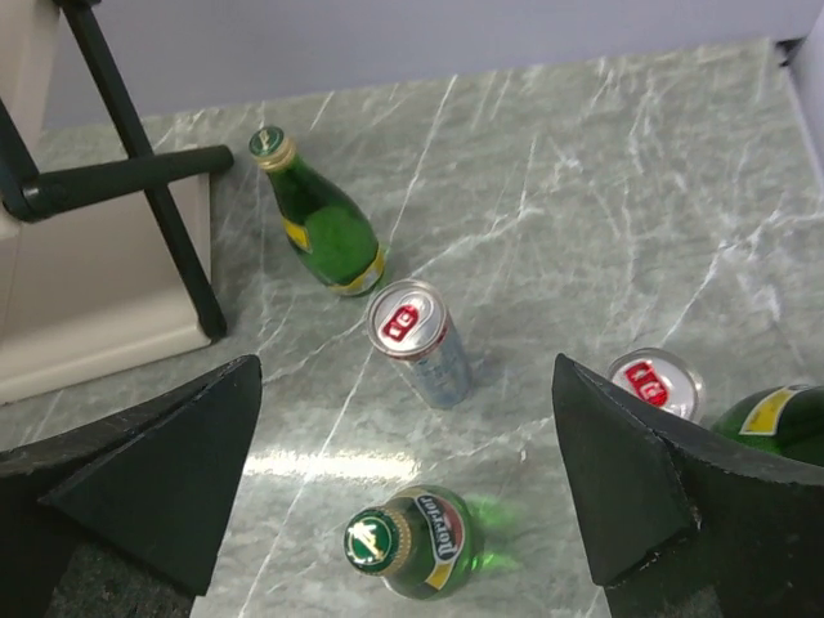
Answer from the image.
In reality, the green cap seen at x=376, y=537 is 3.0 cm wide.
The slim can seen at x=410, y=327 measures 4.6 cm across.
